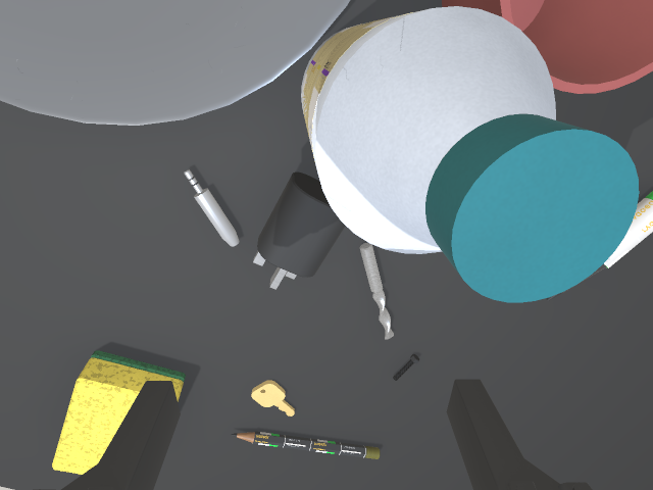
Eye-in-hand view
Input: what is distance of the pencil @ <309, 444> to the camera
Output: 0.326 metres
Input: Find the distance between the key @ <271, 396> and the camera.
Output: 0.299 metres
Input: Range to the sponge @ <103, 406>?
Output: 0.255 metres
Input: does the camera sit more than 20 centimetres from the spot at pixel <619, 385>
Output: Yes
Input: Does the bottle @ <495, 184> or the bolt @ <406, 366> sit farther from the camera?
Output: The bolt
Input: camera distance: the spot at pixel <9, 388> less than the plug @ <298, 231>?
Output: No
